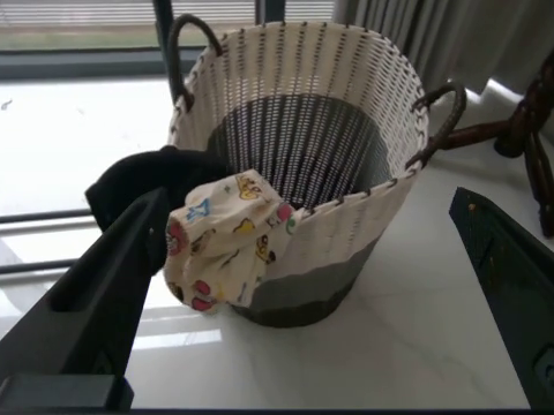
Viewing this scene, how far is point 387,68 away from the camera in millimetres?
666

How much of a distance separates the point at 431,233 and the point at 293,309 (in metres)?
0.48

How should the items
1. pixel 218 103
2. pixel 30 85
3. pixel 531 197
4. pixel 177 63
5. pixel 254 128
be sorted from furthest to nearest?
pixel 30 85 → pixel 531 197 → pixel 254 128 → pixel 218 103 → pixel 177 63

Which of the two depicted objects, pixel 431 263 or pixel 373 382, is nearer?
pixel 373 382

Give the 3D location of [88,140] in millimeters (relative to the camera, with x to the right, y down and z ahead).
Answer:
(-556, -199, 1103)

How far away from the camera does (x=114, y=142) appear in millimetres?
1102

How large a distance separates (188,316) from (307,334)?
0.818ft

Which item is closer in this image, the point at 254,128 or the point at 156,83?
the point at 254,128

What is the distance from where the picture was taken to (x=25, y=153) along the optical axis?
41.59 inches

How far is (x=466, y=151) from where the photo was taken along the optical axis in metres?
1.14

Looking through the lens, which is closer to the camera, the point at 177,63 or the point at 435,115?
the point at 177,63

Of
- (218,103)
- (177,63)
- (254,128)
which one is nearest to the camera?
(177,63)

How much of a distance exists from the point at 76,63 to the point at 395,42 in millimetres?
1040

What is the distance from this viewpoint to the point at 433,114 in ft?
4.04

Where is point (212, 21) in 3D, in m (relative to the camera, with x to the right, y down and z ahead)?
(-0.224, -0.654, 1.310)

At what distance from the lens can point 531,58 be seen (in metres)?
1.23

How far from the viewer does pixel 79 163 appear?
1044 millimetres

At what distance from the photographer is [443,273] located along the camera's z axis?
0.87 meters

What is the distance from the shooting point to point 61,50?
1.30 m

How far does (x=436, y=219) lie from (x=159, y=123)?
2.806ft

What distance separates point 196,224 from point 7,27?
140.1 centimetres

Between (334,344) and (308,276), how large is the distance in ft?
1.03

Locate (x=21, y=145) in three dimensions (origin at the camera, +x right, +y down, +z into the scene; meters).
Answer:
(-0.737, -0.178, 1.075)
